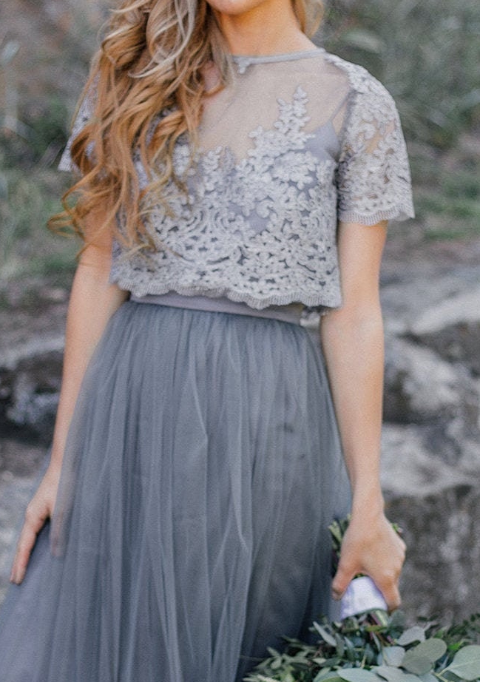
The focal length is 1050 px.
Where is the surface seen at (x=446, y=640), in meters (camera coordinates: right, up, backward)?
(0.36, -0.53, -1.83)

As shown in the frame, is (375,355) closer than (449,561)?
Yes

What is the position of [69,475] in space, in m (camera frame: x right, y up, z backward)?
(-0.33, -0.26, -2.04)

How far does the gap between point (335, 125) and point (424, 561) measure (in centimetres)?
142

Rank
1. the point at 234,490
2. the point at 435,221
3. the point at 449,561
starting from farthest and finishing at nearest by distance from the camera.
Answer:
the point at 435,221
the point at 449,561
the point at 234,490

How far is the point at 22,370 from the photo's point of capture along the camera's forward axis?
10.0 ft

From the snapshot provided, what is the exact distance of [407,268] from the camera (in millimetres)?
3750

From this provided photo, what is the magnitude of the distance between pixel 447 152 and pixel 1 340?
2.52m

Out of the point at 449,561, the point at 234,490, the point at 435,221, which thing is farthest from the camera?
the point at 435,221

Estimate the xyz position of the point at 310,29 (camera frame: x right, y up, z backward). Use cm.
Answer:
(15, 64, -217)

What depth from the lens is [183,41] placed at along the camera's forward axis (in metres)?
2.04

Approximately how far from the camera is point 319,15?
2243 millimetres

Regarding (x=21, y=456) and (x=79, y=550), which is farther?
(x=21, y=456)

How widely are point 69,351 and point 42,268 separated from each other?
5.63ft

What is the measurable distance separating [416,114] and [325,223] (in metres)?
3.06

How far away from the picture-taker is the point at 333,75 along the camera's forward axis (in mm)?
2009

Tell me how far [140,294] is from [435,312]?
160 cm

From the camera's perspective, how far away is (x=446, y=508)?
2.94 m

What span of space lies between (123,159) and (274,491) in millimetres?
693

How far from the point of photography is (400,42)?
16.1 feet

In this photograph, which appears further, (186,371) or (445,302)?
(445,302)

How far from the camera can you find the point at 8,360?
3.07 metres

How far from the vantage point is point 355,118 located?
6.48 ft
